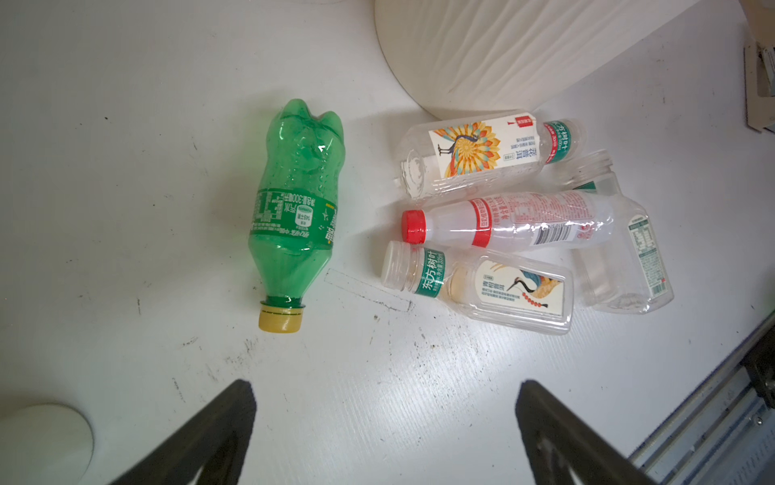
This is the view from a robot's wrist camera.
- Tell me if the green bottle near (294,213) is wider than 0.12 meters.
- No.
